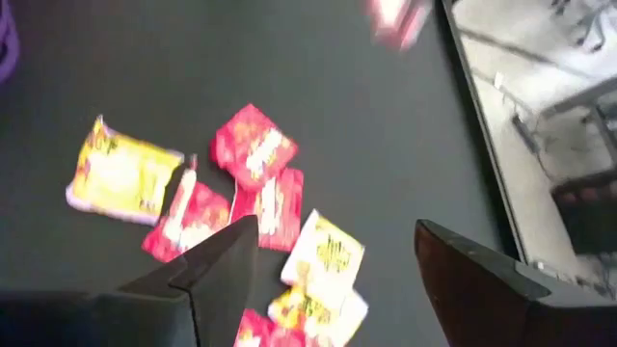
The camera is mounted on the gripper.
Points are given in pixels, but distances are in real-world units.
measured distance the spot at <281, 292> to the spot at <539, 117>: 2.841 meters
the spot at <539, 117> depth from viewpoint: 2.420 meters
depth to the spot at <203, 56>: 0.338 meters
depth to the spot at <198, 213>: 0.279 meters
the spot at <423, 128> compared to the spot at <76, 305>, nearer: The spot at <76, 305>
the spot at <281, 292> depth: 0.294 meters
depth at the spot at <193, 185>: 0.285 meters
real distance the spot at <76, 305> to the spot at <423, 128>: 0.471 meters
